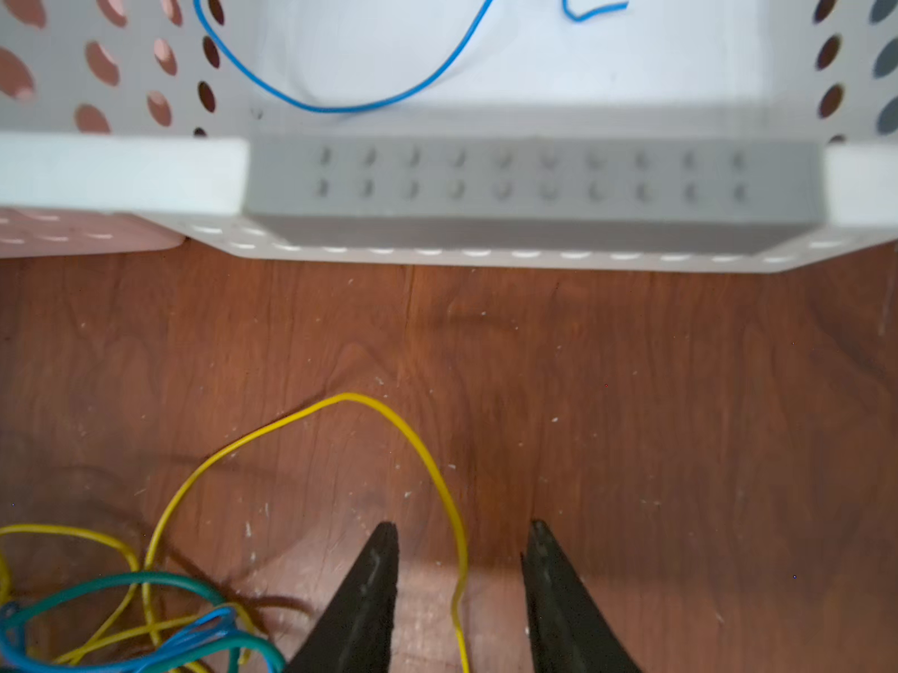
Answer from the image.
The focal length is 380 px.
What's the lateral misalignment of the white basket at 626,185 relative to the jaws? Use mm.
right: 23
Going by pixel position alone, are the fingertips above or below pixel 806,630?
above
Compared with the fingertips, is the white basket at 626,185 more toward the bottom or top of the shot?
top
